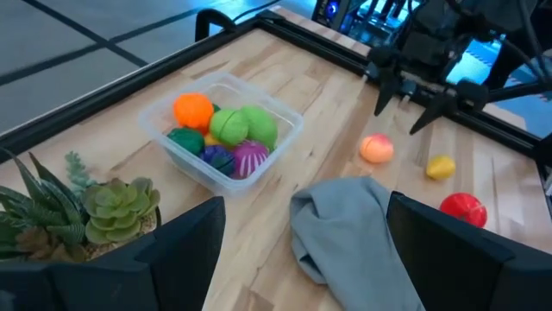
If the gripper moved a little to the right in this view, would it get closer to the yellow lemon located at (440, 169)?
yes
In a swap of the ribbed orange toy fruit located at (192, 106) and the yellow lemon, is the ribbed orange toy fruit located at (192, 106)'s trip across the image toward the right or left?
right
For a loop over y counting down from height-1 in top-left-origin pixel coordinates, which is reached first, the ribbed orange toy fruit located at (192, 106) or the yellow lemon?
the yellow lemon
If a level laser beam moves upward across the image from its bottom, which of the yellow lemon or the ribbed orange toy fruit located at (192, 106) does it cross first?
the yellow lemon
